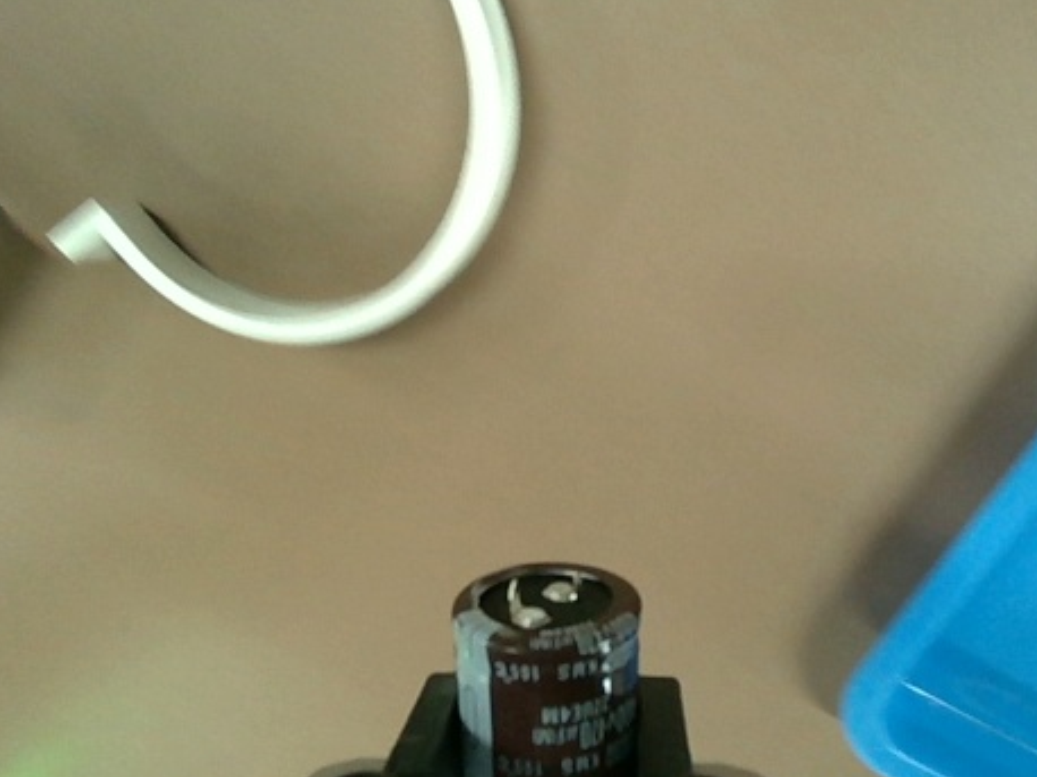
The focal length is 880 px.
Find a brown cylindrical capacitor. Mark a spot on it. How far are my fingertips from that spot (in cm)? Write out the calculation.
Where the fingertips would meet: at (549, 756), depth ≈ 16.4 cm
Brown cylindrical capacitor: at (544, 630), depth ≈ 12.8 cm
Ahead = object depth - fingertip depth = 12.8 - 16.4 = -3.6 cm
Right of the fingertips ≈ 0.2 cm
Down from the fingertips ≈ -3.2 cm
Distance = √(ahead² + right² + down²) = √((-3.6)² + 0.2² + (-3.2)²) = 4.8 cm
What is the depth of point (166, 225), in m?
0.328
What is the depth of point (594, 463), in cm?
33.7
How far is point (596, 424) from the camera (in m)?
0.331
